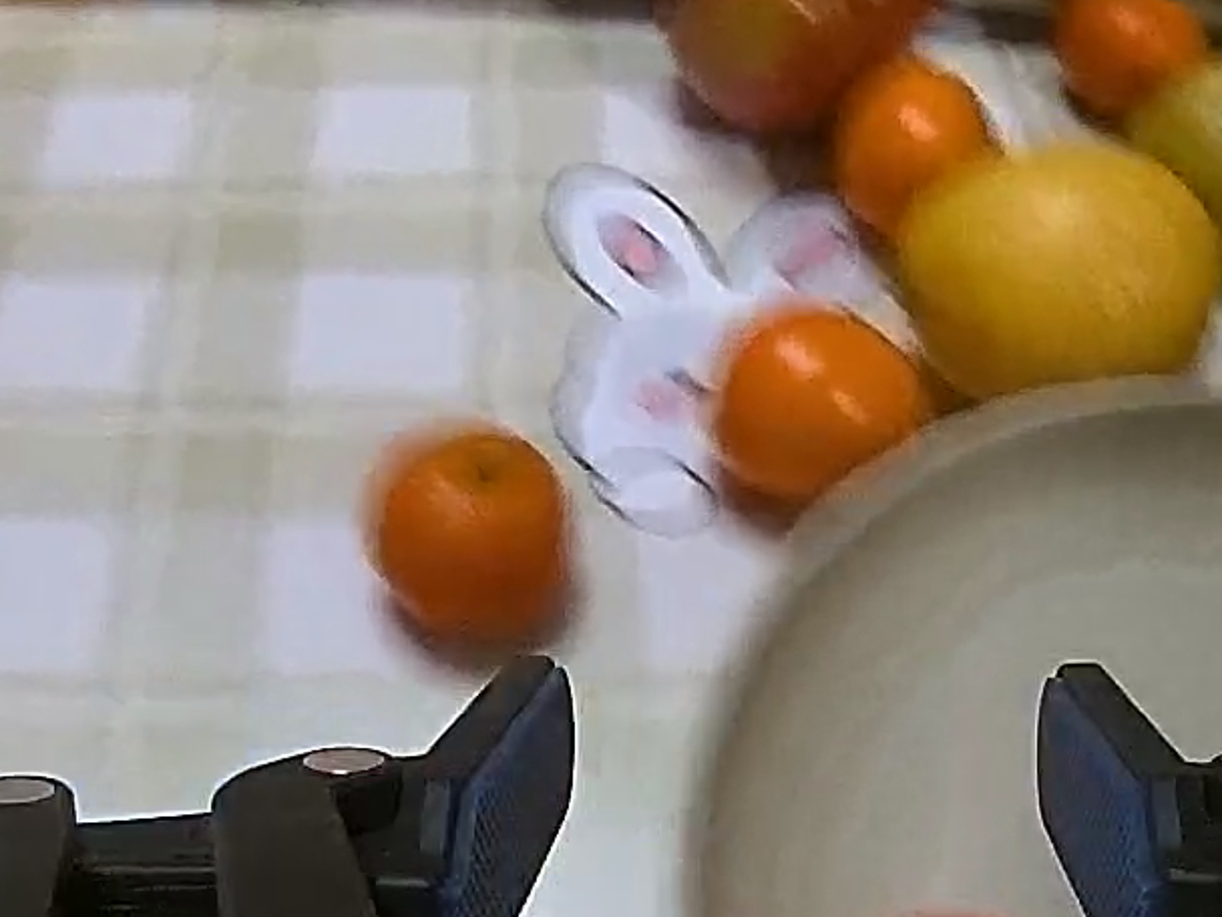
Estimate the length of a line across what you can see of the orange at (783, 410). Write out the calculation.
Actual size ~ 3.7 cm
Edges: (718, 452), (893, 342)
Apparent size = sqrt((893 - 718)**2 + (452 - 342)**2) = 207 px
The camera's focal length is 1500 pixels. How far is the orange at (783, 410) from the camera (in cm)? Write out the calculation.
Distance = focal length * actual size / apparent size = 1500 * 3.7 / 207 = 26.8 cm
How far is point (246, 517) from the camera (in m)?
0.256
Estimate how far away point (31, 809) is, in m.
0.089
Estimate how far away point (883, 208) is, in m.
0.316
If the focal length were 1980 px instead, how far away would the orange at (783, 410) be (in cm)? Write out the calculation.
Distance = focal length * actual size / apparent size = 1980 * 3.7 / 207 = 35.4 cm
